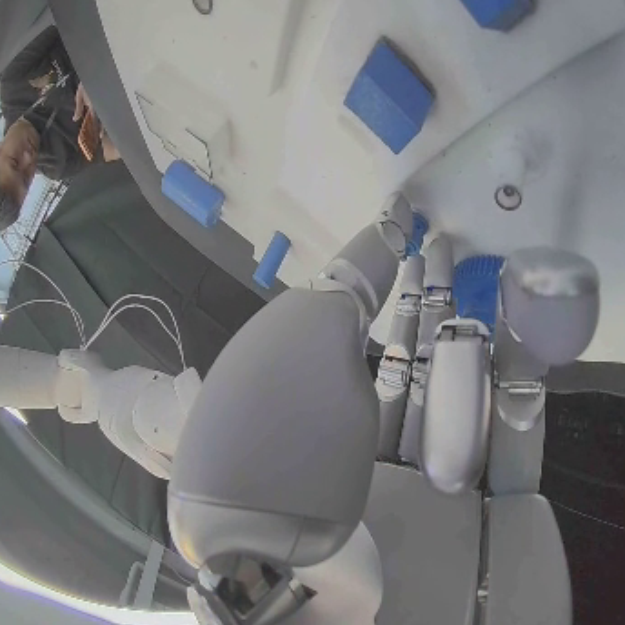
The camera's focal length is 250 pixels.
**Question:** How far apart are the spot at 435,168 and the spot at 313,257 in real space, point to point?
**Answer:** 14.2 cm

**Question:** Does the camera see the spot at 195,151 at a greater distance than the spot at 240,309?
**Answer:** nope

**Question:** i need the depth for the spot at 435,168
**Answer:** 8.8 cm

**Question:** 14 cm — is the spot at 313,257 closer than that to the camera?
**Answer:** nope

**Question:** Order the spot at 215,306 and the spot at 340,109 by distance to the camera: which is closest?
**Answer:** the spot at 340,109

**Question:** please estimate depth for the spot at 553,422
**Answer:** 44.4 cm

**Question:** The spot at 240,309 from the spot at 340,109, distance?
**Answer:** 128.3 cm

